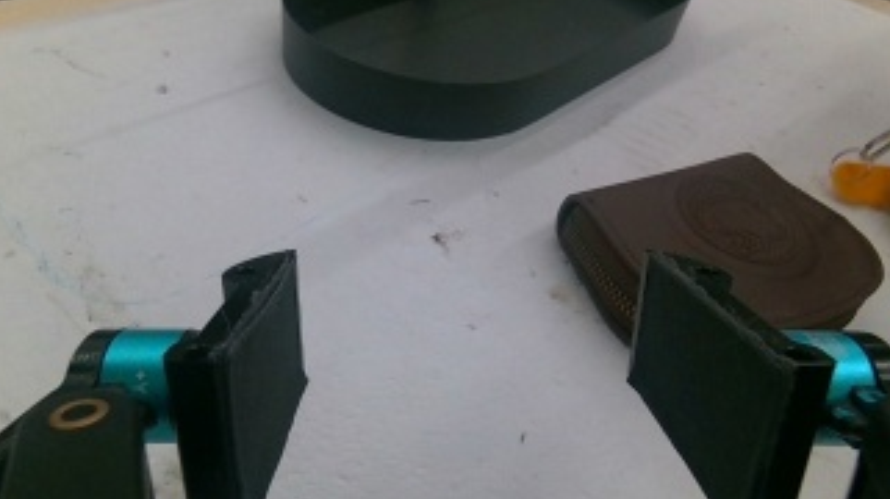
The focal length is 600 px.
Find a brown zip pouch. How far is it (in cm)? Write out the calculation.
Location: (719, 212)
Endpoints: (571, 256), (864, 237)
Apparent size = √((864 − 571)² + (256 − 237)²) = 294 px
Actual size ≈ 11.6 cm
Depth = focal length × actual size ÷ apparent size = 600 × 11.6 ÷ 294 = 23.7 cm
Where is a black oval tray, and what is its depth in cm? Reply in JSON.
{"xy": [442, 45], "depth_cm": 34.7}
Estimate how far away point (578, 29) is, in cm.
38.4
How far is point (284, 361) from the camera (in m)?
0.096
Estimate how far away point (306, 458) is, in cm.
17.2
